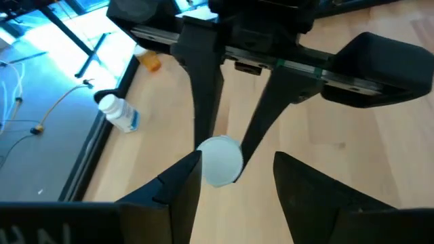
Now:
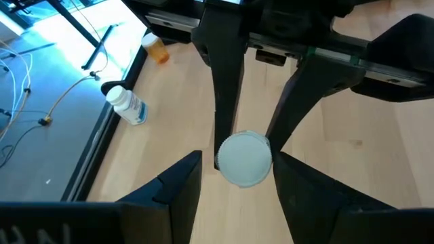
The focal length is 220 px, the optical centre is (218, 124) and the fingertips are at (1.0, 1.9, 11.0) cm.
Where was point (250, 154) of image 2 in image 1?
[222, 156]
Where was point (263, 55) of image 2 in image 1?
[241, 66]
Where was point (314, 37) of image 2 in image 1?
[283, 51]
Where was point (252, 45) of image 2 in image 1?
[229, 57]
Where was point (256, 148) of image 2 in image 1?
[228, 151]
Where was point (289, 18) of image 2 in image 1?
[255, 35]
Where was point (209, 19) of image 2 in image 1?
[187, 34]
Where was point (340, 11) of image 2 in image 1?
[302, 29]
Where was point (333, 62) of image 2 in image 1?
[296, 74]
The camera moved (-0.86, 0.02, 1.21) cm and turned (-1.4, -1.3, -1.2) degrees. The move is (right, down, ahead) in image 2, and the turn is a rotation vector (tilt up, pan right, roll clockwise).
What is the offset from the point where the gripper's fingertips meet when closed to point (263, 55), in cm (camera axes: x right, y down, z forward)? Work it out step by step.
Match in image 1: (241, 66)
Lens distortion: small, but there's too little parallax to triangulate reliably
Estimated depth ≈ 16.0 cm
Right of the camera = (x - centre x) * depth / focal length = (263 - 218) * 16.0 / 220 = 3.3 cm
Down from the camera = (y - centre y) * depth / focal length = (55 - 124) * 16.0 / 220 = -5.0 cm
From the fingertips = (right, down, depth) - fingertips = (3.3, -5.0, 16.0) - (1.0, 1.9, 11.0) = (2.3, -6.9, 5.0) cm
Between the fingers? no
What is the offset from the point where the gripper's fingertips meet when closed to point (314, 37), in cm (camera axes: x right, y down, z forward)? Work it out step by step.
Match in image 1: (283, 51)
Lens distortion: small, but there's too little parallax to triangulate reliably
Estimated depth ≈ 12.3 cm
Right of the camera = (x - centre x) * depth / focal length = (314 - 218) * 12.3 / 220 = 5.4 cm
Down from the camera = (y - centre y) * depth / focal length = (37 - 124) * 12.3 / 220 = -4.9 cm
From the fingertips = (right, down, depth) - fingertips = (5.4, -4.9, 12.3) - (1.0, 1.9, 11.0) = (4.4, -6.8, 1.3) cm
Between the fingers? no
